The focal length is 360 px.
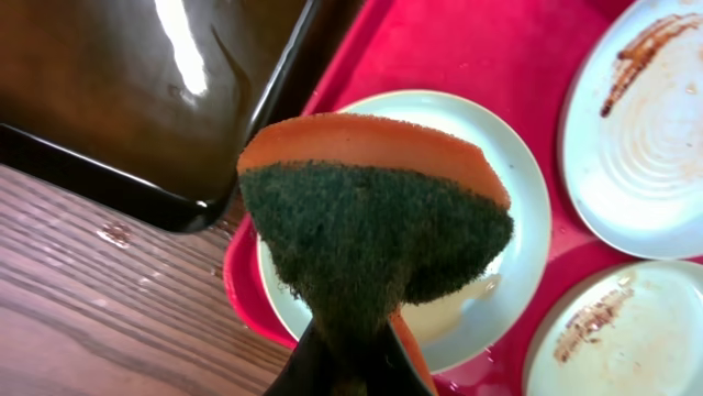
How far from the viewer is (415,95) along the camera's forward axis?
0.21 m

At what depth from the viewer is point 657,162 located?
0.25 meters

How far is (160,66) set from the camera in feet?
0.66

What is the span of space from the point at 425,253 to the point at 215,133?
0.17 meters

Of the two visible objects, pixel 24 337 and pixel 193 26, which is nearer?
pixel 193 26

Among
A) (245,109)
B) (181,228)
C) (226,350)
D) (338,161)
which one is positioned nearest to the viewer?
(338,161)

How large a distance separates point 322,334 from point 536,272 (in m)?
0.23

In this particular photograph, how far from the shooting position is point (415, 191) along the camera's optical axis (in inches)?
2.71

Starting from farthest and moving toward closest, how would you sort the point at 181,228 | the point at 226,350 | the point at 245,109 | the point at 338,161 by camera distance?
1. the point at 226,350
2. the point at 245,109
3. the point at 181,228
4. the point at 338,161

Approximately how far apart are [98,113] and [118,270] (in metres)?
0.10

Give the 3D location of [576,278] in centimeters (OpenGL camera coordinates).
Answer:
(16.6, -5.9, -26.1)

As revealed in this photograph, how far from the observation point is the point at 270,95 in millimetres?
210

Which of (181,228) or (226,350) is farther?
(226,350)

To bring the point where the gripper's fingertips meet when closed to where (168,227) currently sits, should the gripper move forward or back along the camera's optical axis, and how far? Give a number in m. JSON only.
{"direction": "forward", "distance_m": 0.085}

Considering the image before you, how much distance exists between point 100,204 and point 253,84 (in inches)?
4.00

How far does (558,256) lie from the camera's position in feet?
0.84

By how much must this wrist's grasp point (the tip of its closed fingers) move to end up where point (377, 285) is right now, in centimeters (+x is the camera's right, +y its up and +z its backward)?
(0.6, 1.7, 2.6)

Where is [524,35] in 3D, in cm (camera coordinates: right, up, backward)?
(10.8, 10.2, -22.1)

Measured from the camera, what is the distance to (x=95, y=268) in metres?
0.22

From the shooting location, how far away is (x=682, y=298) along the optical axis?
273mm

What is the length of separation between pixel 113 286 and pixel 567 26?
0.33m

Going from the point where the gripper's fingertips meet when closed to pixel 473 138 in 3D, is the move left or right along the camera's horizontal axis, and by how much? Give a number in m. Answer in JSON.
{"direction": "right", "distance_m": 0.079}

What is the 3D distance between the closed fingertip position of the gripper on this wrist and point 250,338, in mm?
173

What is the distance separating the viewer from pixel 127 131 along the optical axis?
0.669 ft

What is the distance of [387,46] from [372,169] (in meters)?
0.17

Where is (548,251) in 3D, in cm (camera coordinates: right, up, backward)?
(14.2, -3.7, -25.4)

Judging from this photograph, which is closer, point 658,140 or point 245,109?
point 245,109
